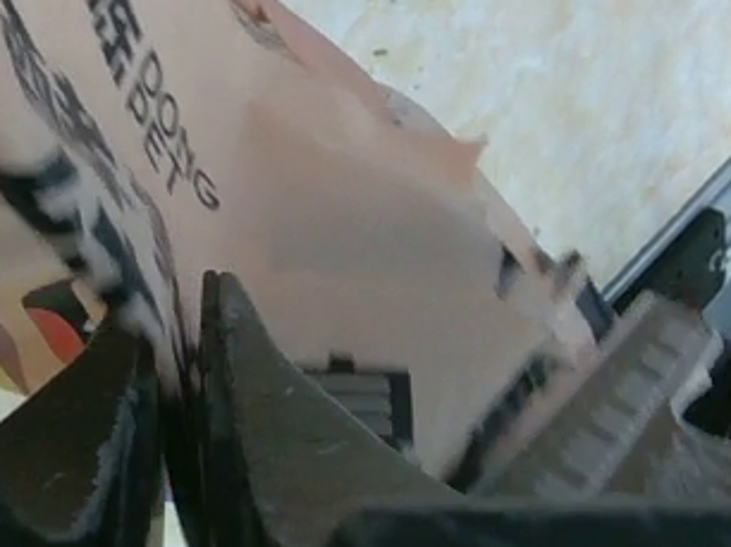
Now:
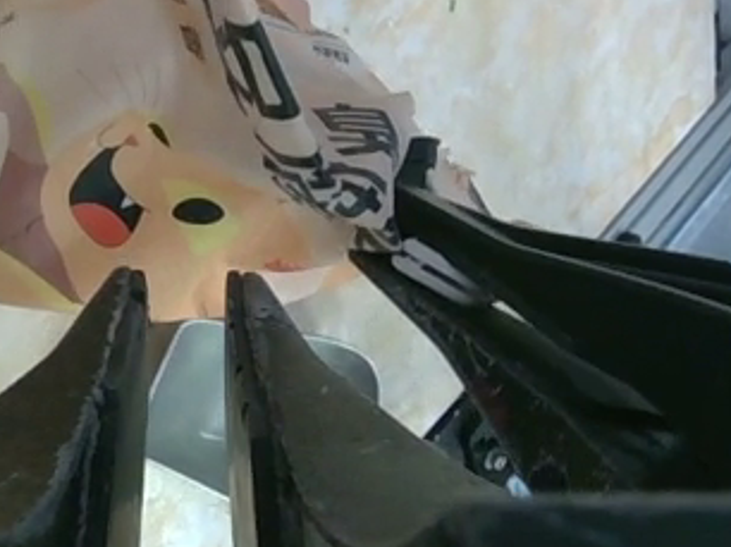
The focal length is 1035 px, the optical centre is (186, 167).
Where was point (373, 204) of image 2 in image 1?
moved
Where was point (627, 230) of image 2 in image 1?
[708, 206]
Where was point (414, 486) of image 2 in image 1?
on the gripper
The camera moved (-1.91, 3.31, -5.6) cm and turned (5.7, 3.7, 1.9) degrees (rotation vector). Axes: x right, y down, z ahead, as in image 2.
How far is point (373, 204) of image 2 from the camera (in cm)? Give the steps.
In image 1: it moved, so can't triangulate
Depth ≈ 21.4 cm
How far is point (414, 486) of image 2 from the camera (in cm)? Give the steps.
In image 1: it moves with the camera, so can't triangulate
Depth ≈ 7.5 cm
